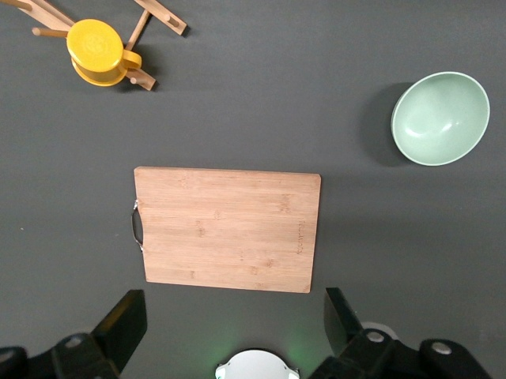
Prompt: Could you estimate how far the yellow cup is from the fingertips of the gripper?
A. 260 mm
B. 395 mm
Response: B. 395 mm

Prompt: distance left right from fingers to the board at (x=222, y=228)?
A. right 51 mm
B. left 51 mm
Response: B. left 51 mm

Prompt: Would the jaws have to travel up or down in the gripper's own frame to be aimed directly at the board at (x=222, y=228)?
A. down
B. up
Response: A. down

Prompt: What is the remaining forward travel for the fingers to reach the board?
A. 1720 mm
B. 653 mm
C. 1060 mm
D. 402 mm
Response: D. 402 mm

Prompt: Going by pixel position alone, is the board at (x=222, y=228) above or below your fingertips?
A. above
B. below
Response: A. above

